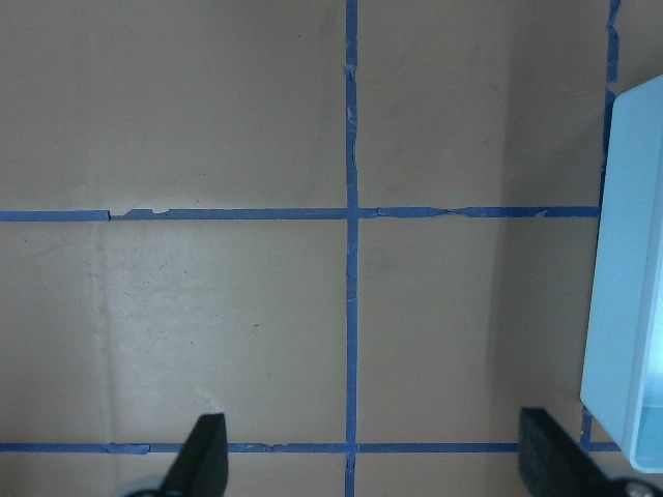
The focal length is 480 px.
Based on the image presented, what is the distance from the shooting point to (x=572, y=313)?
46.5cm

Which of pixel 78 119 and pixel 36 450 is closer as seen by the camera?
pixel 78 119

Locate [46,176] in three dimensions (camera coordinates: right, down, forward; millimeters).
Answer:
(-270, -68, 451)

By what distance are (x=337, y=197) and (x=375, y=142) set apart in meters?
0.061

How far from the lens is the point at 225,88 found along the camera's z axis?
1.437 feet

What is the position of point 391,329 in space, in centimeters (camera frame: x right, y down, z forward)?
(5.6, 7.9, 47.0)

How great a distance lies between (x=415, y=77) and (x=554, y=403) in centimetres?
34.4

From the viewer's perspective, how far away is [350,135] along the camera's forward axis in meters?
0.443

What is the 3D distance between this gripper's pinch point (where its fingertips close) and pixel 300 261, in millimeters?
307

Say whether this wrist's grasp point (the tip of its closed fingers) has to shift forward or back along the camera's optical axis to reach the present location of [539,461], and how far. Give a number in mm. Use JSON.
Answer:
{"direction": "back", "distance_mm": 31}

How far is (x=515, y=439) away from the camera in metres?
0.485

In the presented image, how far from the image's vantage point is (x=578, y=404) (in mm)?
479

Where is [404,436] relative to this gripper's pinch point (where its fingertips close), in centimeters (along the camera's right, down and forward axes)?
(6.0, 13.2, 32.6)

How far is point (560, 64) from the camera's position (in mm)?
432

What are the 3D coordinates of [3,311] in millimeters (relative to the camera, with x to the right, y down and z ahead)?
(-324, 62, 471)

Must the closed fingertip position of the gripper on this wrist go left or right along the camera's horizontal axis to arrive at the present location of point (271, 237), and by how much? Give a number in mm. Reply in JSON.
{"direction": "left", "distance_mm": 70}

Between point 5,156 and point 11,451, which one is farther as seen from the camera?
point 11,451

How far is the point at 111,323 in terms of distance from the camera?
1.549 ft

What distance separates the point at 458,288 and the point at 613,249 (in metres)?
0.138

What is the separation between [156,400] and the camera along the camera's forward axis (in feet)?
1.586

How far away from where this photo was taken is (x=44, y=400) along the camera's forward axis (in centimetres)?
48.5

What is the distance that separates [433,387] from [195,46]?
0.393m

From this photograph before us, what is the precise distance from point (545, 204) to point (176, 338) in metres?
0.376

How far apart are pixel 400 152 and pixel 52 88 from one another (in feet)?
1.064

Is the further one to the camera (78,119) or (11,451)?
(11,451)
